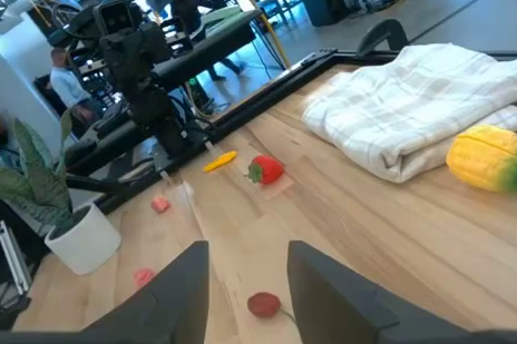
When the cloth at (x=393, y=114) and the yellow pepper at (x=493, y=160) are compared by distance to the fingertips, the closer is the yellow pepper.
